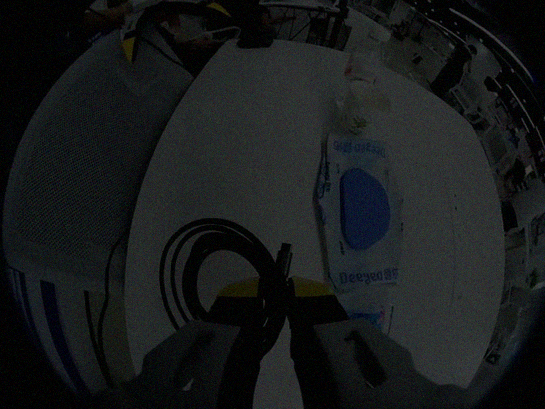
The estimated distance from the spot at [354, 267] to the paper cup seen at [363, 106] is 20.8 centimeters.
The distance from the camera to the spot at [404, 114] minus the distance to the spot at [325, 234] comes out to 11.7 centimeters.
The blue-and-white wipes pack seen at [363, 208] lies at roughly 21.3 centimeters from the camera.
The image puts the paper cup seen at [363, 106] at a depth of 19.9 centimeters.
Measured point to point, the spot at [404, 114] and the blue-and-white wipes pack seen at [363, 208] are 32.0 centimeters apart.
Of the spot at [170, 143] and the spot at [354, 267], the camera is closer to the spot at [354, 267].
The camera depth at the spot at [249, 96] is 28.5 centimeters.
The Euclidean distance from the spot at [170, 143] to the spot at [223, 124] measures 9.1 centimeters.
